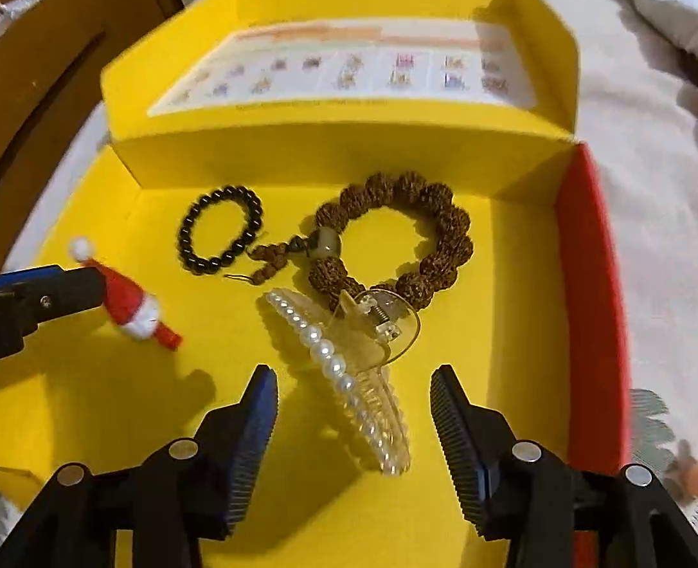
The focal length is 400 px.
How far is pixel [42, 434] from where the picture was taken?
approx. 20.5 cm
How far from pixel [596, 87] is pixel [675, 200]?
approx. 11.7 cm
What's the distance to pixel [262, 482] from the camera position?
approx. 17.4 cm
